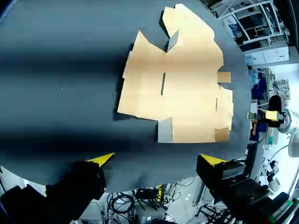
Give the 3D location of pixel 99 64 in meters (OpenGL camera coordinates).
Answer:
(-0.077, 0.072, -0.158)

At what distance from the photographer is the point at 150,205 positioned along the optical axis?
798 mm

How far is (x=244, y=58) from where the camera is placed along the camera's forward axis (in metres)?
0.55

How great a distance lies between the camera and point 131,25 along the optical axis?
17.9cm

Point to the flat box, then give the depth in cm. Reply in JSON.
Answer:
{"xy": [179, 89], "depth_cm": 22.8}

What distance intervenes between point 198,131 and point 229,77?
0.625 ft

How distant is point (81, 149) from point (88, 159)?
0.02 metres

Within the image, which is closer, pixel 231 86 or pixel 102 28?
pixel 102 28

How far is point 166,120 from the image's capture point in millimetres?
208

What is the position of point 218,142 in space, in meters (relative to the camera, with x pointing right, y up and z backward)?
(0.211, -0.096, -0.308)

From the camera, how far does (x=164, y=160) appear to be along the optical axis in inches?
8.36

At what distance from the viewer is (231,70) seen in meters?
0.38

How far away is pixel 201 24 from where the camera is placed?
28.3 centimetres

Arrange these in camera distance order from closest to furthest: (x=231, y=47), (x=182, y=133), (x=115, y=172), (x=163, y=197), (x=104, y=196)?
(x=115, y=172)
(x=182, y=133)
(x=231, y=47)
(x=104, y=196)
(x=163, y=197)

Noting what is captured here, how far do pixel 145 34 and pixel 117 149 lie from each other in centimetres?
21.5

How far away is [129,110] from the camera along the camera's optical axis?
170mm

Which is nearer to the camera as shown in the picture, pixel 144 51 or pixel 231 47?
pixel 144 51

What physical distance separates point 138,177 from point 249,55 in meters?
4.32
